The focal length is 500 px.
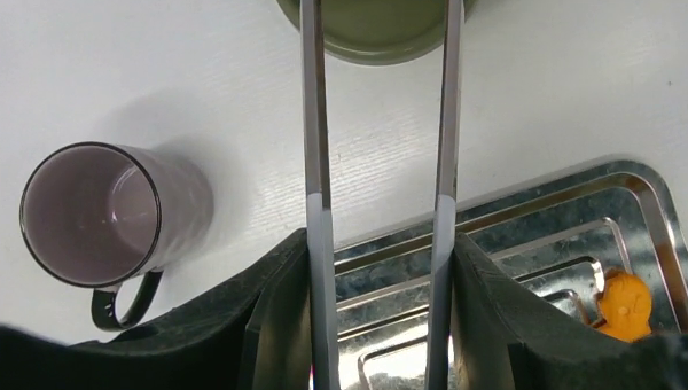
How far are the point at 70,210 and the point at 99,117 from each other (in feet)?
0.294

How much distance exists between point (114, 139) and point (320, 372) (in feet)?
1.134

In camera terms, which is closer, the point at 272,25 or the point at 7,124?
the point at 272,25

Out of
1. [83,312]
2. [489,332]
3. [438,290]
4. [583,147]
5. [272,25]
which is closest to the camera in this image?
[489,332]

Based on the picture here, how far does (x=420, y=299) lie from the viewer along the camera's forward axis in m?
0.378

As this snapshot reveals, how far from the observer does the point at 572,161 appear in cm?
35.7

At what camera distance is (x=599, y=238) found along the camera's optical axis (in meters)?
0.355

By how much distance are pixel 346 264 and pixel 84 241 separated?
0.594 ft

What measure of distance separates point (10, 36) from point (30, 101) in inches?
2.11

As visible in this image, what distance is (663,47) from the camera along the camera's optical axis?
0.344 metres

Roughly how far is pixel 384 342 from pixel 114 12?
1.088 feet

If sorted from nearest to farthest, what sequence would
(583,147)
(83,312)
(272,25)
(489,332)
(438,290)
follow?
(489,332) → (438,290) → (583,147) → (272,25) → (83,312)

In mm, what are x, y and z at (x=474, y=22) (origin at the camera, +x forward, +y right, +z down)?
(365, 99, -131)

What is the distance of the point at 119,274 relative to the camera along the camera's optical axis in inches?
13.70

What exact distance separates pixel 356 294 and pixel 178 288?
0.140 m

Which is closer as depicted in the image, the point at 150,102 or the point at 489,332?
the point at 489,332

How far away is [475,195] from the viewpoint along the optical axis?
1.207ft

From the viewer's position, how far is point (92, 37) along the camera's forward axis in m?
0.409

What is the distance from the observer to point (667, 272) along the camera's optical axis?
0.346 meters

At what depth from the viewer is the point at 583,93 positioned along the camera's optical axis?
35.4 cm

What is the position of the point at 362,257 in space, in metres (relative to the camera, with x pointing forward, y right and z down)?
(0.375, 0.015, 0.047)

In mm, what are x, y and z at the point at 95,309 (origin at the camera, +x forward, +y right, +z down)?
(333, -155, 72)

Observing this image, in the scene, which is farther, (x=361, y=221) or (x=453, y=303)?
(x=361, y=221)
